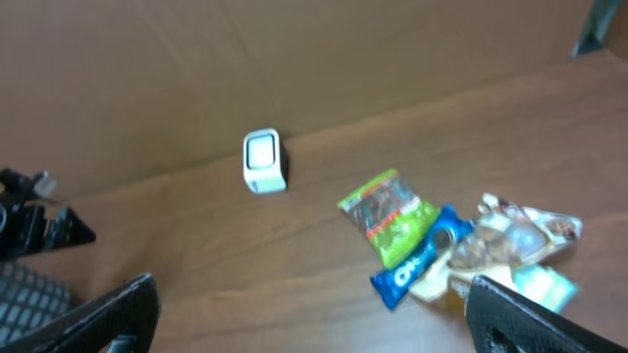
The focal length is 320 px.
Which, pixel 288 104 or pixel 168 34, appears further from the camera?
pixel 288 104

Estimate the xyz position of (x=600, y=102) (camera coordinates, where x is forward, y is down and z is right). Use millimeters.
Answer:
(613, -141, 561)

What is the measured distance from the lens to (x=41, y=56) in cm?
63.5

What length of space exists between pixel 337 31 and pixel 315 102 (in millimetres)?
177

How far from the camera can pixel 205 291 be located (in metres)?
0.649

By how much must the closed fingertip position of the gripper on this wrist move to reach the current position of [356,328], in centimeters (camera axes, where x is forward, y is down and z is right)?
(42.3, 21.7, 7.5)

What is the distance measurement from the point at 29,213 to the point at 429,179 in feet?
2.190

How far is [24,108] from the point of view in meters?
0.733

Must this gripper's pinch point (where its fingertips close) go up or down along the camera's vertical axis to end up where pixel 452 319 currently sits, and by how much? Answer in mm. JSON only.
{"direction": "down", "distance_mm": 185}

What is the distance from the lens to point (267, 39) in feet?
2.068

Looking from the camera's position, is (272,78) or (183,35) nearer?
(183,35)

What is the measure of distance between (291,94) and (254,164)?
0.183 metres

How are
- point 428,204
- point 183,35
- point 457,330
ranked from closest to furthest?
point 457,330, point 428,204, point 183,35

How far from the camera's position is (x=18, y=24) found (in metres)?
0.586

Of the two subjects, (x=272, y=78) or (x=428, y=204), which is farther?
(x=272, y=78)

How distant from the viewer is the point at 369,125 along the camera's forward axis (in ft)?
2.536

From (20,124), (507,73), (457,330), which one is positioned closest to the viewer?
(457,330)

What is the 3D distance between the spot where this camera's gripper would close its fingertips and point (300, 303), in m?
0.517

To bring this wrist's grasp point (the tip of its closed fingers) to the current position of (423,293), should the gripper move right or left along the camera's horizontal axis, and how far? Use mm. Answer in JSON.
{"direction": "right", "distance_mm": 180}

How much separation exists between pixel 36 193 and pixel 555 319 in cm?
63.4

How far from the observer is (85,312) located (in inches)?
2.69

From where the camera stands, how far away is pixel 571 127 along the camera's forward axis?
60.0 centimetres

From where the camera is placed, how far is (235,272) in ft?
2.146

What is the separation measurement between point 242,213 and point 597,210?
0.660m

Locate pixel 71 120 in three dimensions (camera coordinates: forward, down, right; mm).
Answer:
(767, -133, -584)

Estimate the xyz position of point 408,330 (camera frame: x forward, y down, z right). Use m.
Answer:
(0.492, 0.243, 0.152)

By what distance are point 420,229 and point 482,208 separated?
12.0 cm
